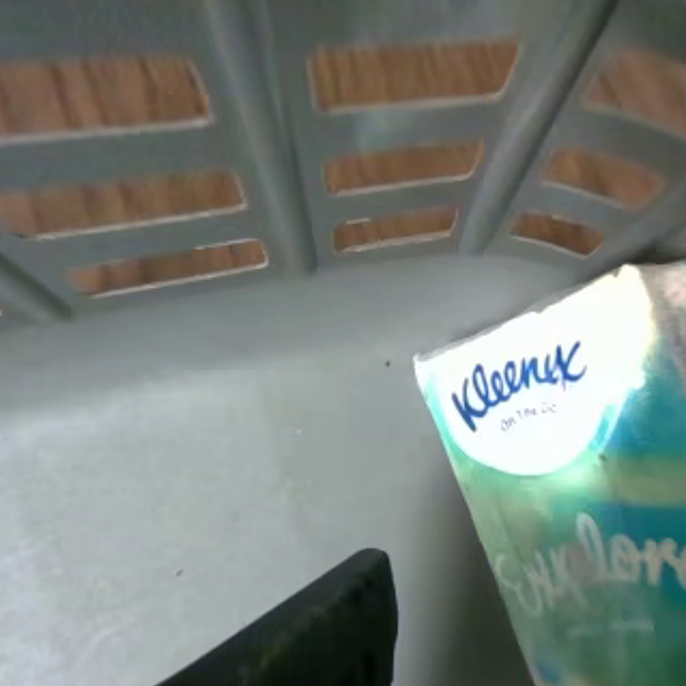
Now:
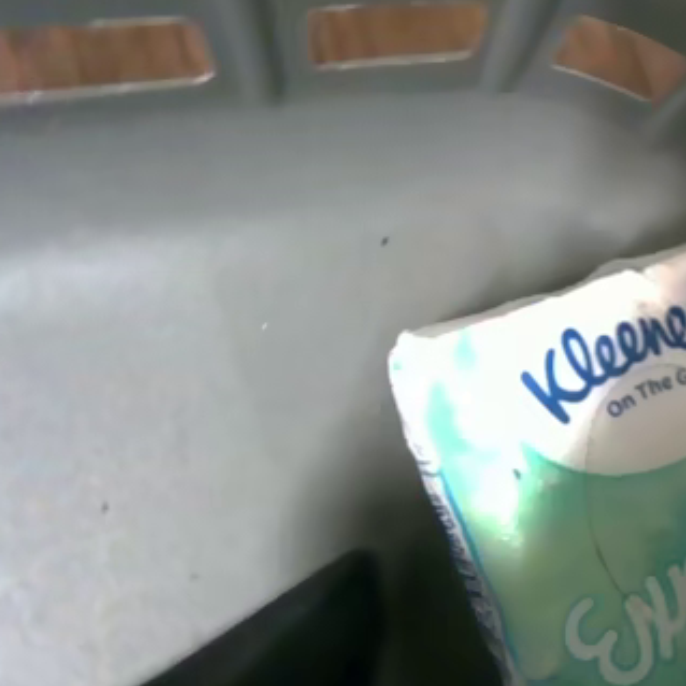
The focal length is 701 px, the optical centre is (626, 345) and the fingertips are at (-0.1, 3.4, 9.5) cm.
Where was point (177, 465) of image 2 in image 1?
[233, 540]
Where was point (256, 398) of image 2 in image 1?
[292, 485]
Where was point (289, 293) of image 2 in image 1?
[317, 405]
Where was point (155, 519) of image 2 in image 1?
[215, 580]
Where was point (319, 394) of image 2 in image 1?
[339, 480]
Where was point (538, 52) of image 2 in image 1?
[500, 227]
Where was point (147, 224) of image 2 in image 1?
[215, 362]
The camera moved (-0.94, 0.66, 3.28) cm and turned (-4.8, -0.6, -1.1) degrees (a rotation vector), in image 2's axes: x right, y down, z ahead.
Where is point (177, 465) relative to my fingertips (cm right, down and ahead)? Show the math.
In image 1: (233, 540)
Lens distortion: small
With the camera's turn undone = (233, 540) rotated by (4.8, 0.6, 1.1) degrees = (247, 470)
Disparity in x = 247 - 177 = 70 px
Pixels from centre = 247 - 626 = -379 px
Depth = (focal length * move right - pixels from centre * move ahead) / disparity = (701 * (-0.94) - (-379) * 3.28) / 70 = (-658.94 - (-1243.12)) / 70 = 584.18 / 70 = 8.3 cm
Right of the camera = (x - centre x) * depth / focal length = (177 - 626) * 8.3 / 701 = -5.3 cm
Down from the camera = (y - centre y) * depth / focal length = (465 - 345) * 8.3 / 701 = 1.4 cm
Offset = (right, down, depth) - fingertips = (-5.3, 1.4, 8.3) - (-0.1, 3.4, 9.5) = (-5.2, -2.0, -1.2) cm
If I closed now, would that point be between the fingertips? no
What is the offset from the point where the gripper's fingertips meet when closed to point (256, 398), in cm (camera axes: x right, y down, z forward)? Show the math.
In image 1: (292, 485)
Lens distortion: small
With the camera's turn undone = (292, 485) rotated by (4.8, 0.6, 1.1) degrees = (303, 418)
Disparity in x = 303 - 256 = 47 px
Pixels from centre = 303 - 626 = -323 px
Depth = (focal length * move right - pixels from centre * move ahead) / disparity = (701 * (-0.94) - (-323) * 3.28) / 47 = (-658.94 - (-1059.44)) / 47 = 400.5 / 47 = 8.5 cm
Right of the camera = (x - centre x) * depth / focal length = (256 - 626) * 8.5 / 701 = -4.5 cm
Down from the camera = (y - centre y) * depth / focal length = (398 - 345) * 8.5 / 701 = 0.6 cm
Offset = (right, down, depth) - fingertips = (-4.5, 0.6, 8.5) - (-0.1, 3.4, 9.5) = (-4.4, -2.8, -1.0) cm
If I closed now, would that point be between the fingertips? no
